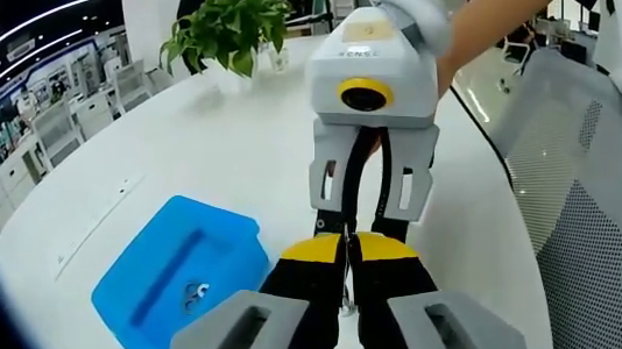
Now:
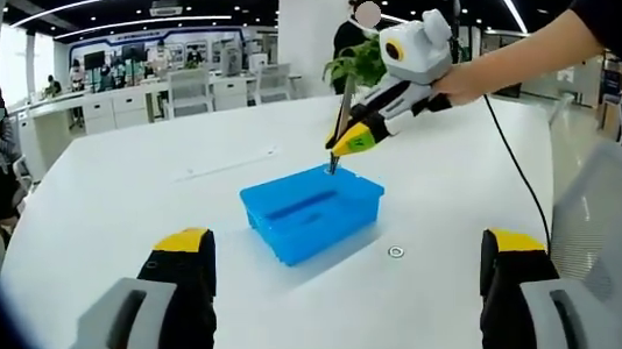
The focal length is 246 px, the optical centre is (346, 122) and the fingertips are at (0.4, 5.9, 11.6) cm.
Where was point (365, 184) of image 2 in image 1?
[232, 217]
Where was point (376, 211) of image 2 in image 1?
[263, 253]
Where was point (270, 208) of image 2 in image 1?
[133, 303]
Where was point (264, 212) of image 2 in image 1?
[127, 314]
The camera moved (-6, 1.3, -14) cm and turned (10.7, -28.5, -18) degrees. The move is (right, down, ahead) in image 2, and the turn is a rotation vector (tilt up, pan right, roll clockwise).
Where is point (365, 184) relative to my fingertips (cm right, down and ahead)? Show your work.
Match in image 1: (232, 217)
Lens distortion: significant, but it mostly cancels in the depth
Corrected for the turn = (232, 217) rotated by (-10.7, 28.5, 18) degrees = (328, 238)
Disparity in y = 238 - 184 = 54 px
Pixels from centre = 238 - 122 = 116 px
Depth = (focal length * move down - pixels from centre * move ahead) / disparity = (246 * 1.3 - 116 * (-14)) / 54 = (319.8 - (-1624)) / 54 = 1943.8 / 54 = 36.0 cm
Right of the camera ≈ 2.8 cm
Down from the camera ≈ 9.2 cm
Offset = (right, down, depth) - fingertips = (2.8, 9.2, 36.0) - (0.4, 5.9, 11.6) = (2.4, 3.3, 24.4) cm
Between the fingers? no
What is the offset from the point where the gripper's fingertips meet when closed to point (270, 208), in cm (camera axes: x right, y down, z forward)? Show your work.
Match in image 1: (133, 303)
Lens distortion: too large to triangulate
Depth by eye ≈ 33.3 cm
Right of the camera ≈ -11.0 cm
Down from the camera ≈ 12.6 cm
Offset = (right, down, depth) - fingertips = (-11.0, 12.6, 33.3) - (0.4, 5.9, 11.6) = (-11.4, 6.7, 21.7) cm
Between the fingers? no
